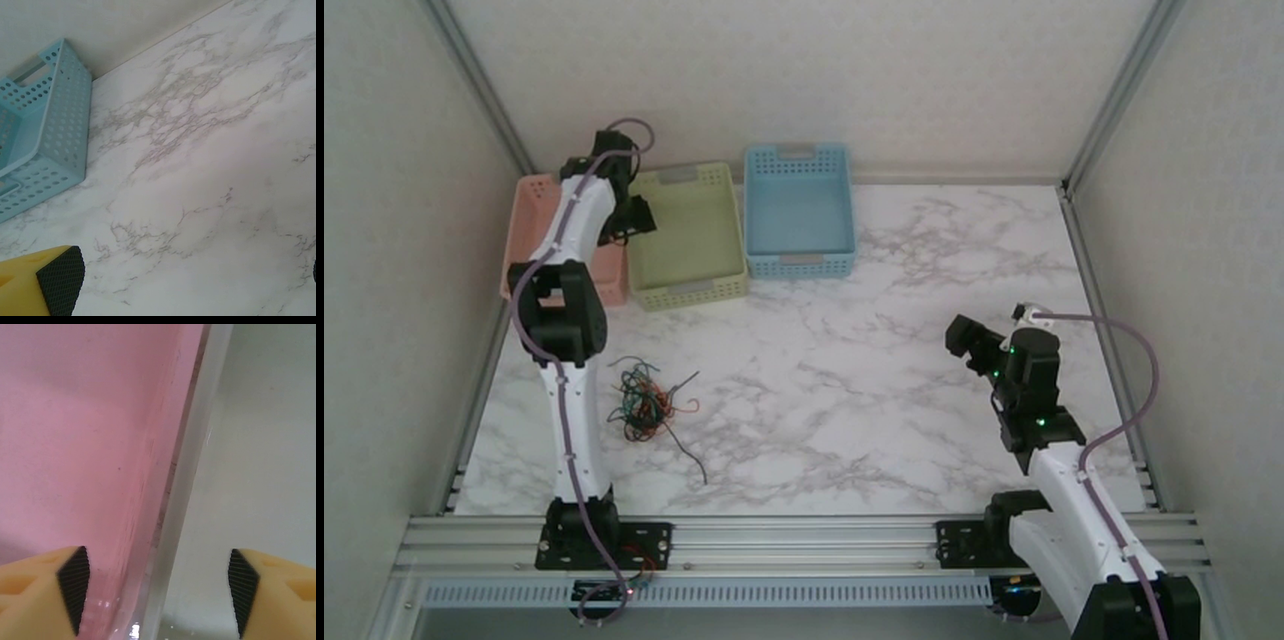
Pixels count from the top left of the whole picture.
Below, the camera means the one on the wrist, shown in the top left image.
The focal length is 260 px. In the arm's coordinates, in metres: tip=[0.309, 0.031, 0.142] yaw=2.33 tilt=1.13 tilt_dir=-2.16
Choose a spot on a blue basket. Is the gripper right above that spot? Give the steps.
Blue basket: at (46, 131)
Where the gripper would land: (275, 303)
Gap right in the picture ≈ -0.230 m
Gap up in the picture ≈ 0.189 m
Picture right, in the arm's axes = (cos(yaw), sin(yaw)) = (cos(2.33), sin(2.33)) = (-0.688, 0.725)
Picture up, in the arm's axes = (-sin(yaw), cos(yaw)) = (-0.725, -0.688)
Move = gap right · picture right + gap up · picture up = -0.230 · (-0.688, 0.725) + 0.189 · (-0.725, -0.688) = (0.021, -0.297) m
Goal = tip + move = (0.309, 0.031) + (0.021, -0.297) = (0.330, -0.266) m
Length of the move = √(0.021² + (-0.297)²) = 0.298 m
Lined up (within 0.02 m)? 0.298 ≥ 0.02, so no
